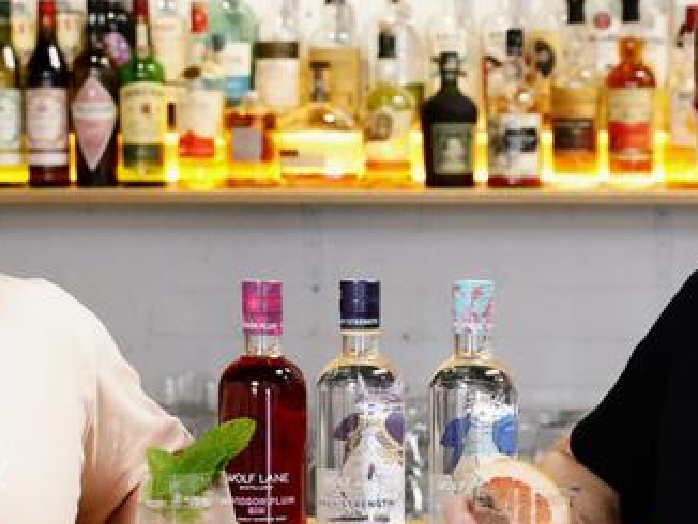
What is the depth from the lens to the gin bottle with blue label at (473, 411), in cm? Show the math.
Opposite edges: (459, 280), (456, 488)
Physical span parallel to the image plane ~ 20.1 cm
Apparent span = sqrt((459 - 456)**2 + (488 - 280)**2) = 208 px
Focal length ~ 1890 px
Depth = focal length * physical span / apparent span = 1890 * 20.1 / 208 = 182.6 cm
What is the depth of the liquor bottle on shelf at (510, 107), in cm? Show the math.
Opposite edges: (514, 27), (513, 186)
Physical span parallel to the image plane ~ 27.9 cm
Apparent span = sqrt((514 - 513)**2 + (186 - 27)**2) = 159 px
Depth = focal length * physical span / apparent span = 1890 * 27.9 / 159 = 331.6 cm
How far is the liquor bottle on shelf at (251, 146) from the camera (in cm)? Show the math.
Opposite edges: (250, 95), (251, 186)
Physical span parallel to the image plane ~ 16.3 cm
Apparent span = sqrt((251 - 250)**2 + (186 - 95)**2) = 91 px
Depth = focal length * physical span / apparent span = 1890 * 16.3 / 91 = 338.5 cm
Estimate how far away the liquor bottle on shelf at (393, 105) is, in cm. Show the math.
Opposite edges: (389, 26), (389, 183)
Physical span parallel to the image plane ~ 28.0 cm
Apparent span = 183 - 26 = 157 px
Depth = focal length * physical span / apparent span = 1890 * 28.0 / 157 = 337.1 cm
